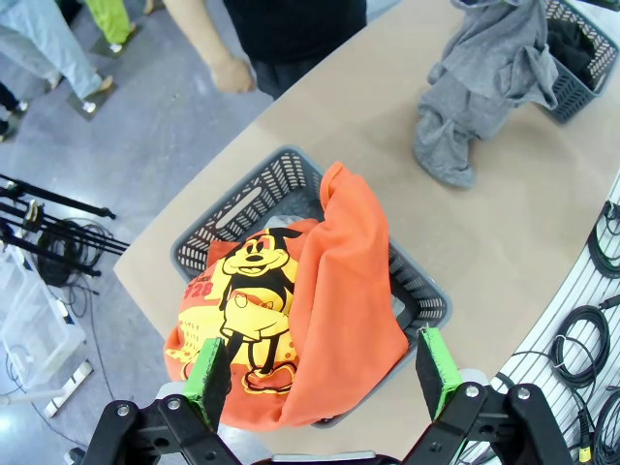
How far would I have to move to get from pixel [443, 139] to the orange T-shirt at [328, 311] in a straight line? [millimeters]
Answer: 317 millimetres
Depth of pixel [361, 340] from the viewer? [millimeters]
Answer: 369 millimetres
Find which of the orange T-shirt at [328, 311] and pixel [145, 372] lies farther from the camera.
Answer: pixel [145, 372]
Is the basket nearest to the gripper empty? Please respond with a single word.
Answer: No
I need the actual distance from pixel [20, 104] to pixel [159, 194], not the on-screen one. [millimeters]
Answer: 1599 millimetres
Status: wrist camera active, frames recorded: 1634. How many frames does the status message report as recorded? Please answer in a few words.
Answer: 1634 frames
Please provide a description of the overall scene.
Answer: A gripper with green pads on its fingers is positioned above a tabletop bearing grey plastic baskets and several garments, including an orange one with a cartoon mouse printed on it. A grey garment hangs over the edge of a second basket, and a person in dark clothing stands beside the table. Cables, equipment and the legs of other people are visible in the surrounding area.
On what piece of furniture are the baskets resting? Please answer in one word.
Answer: Table
